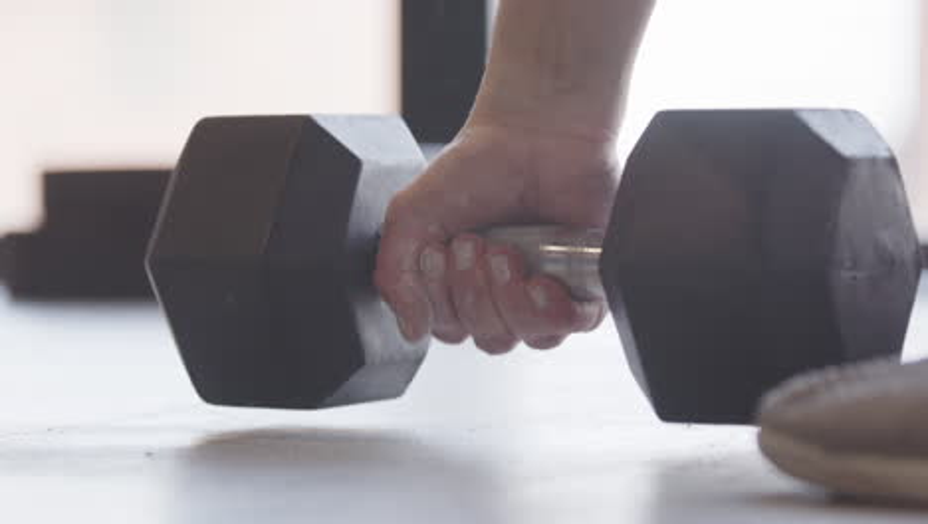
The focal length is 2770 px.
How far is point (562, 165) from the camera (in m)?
1.41
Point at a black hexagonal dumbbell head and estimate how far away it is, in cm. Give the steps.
Pixel: (756, 255)
Endpoints: (629, 358), (887, 147)
Span in pixels = √((887 - 629)² + (358 - 147)²) = 333 px
Real span ≈ 14.9 cm
Distance from the camera = focal length · real span / span in pixels = 2770 · 14.9 / 333 = 123.9 cm
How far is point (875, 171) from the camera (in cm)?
125.0
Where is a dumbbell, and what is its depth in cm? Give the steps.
Pixel: (665, 259)
Endpoints: (147, 259), (915, 253)
Span in pixels = √((915 - 147)² + (259 - 253)²) = 768 px
Real span ≈ 35.2 cm
Distance from the camera = focal length · real span / span in pixels = 2770 · 35.2 / 768 = 127.0 cm
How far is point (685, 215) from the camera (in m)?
1.25
